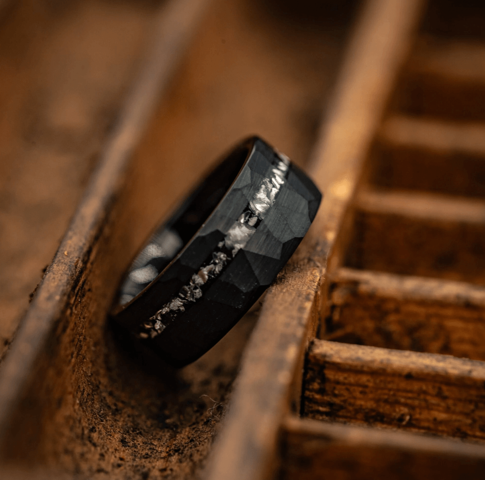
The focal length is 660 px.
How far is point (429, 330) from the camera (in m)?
0.071
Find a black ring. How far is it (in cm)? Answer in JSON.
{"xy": [217, 253], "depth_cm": 6.1}
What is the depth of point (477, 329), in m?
0.070
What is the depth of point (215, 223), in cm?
6.2
